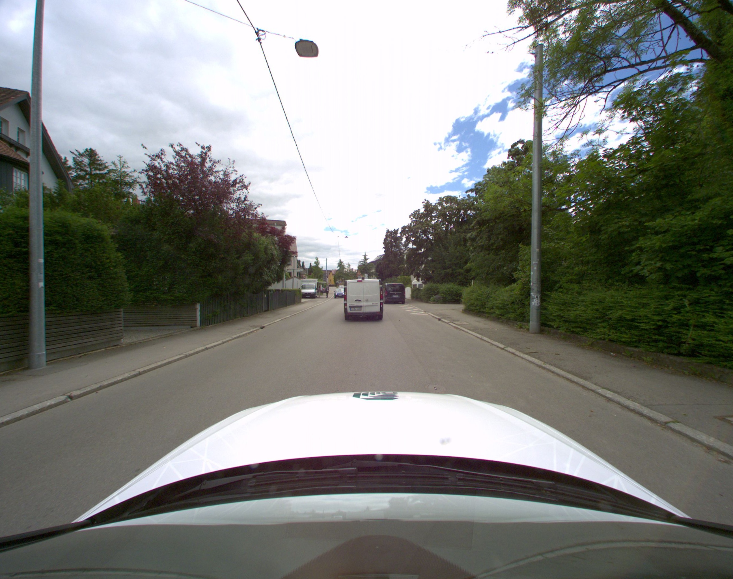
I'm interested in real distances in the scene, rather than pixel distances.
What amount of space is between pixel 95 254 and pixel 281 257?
37.6 ft

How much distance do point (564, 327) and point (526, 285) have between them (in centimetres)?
217

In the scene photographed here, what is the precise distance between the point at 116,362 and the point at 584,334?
1114 centimetres

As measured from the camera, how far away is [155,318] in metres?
10.1

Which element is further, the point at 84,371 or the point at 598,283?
the point at 598,283

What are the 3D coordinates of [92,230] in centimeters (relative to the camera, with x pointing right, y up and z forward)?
(-657, 133, 645)

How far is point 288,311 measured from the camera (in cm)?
1779

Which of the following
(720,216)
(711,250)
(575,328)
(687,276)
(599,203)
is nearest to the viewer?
(711,250)

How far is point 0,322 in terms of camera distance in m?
4.87

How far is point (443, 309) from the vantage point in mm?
18304

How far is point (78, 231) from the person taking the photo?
6098 millimetres

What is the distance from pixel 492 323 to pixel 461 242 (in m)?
17.0

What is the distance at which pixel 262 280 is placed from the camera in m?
15.6

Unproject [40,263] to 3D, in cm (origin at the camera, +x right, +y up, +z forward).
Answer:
(-628, 46, 520)

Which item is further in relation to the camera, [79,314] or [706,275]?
[79,314]

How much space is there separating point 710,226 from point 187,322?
1459cm

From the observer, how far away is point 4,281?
15.9ft

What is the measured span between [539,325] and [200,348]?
34.5 ft

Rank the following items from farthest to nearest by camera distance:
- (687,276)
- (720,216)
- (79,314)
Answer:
(79,314) → (687,276) → (720,216)

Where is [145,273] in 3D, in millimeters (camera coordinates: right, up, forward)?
(-7964, 485, 9659)

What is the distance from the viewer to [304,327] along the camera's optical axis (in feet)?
35.8

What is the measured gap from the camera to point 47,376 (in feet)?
15.6

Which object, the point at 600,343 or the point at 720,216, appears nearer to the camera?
the point at 720,216
